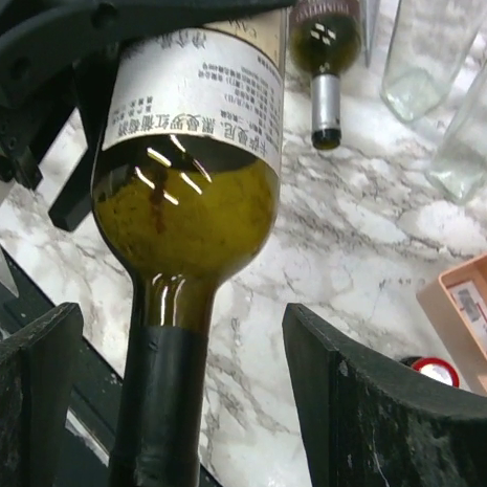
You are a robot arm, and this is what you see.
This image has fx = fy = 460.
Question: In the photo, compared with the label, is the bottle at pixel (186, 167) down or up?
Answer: down

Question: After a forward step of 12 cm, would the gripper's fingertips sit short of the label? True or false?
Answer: false

